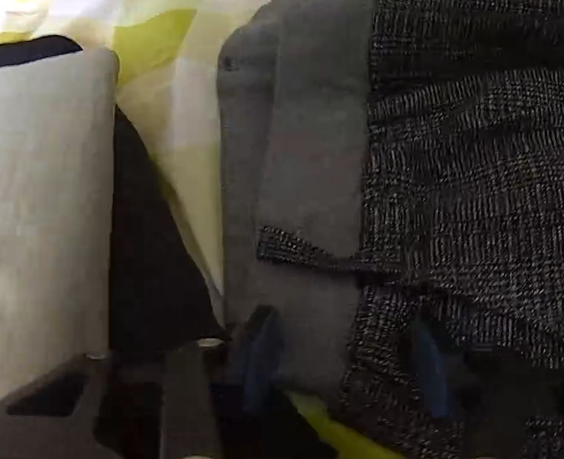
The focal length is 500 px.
Question: distance camera the spot at pixel [450, 365]
Use millimetres. Answer in JSON.
Answer: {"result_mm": 96}

Question: how far away is the spot at pixel [222, 453] from the spot at pixel [450, 365]
Use millimetres. Answer in JSON.
Answer: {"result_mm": 53}

Question: what depth is the spot at pixel [494, 208] at
Use millimetres. Answer in JSON.
Answer: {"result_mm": 160}

Question: how far between the spot at pixel [507, 417] and the spot at pixel [418, 46]
Use millimetres. Answer in JSON.
Answer: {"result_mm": 162}

Question: The spot at pixel [507, 417] and the spot at pixel [418, 46]: which one is nearer to the camera? Answer in JSON.
Answer: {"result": "spot at pixel [507, 417]"}

Question: What's the camera's distance to the spot at pixel [222, 453]? Use millimetres. Answer in JSON.
Answer: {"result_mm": 66}

Question: Is the spot at pixel [518, 418] set back farther from the camera than the spot at pixel [262, 2]? Answer in JSON.
Answer: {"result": false}

Question: how far is the spot at pixel [494, 208] from the spot at pixel [262, 2] in real life
Use millimetres. Answer in JSON.
Answer: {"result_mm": 203}

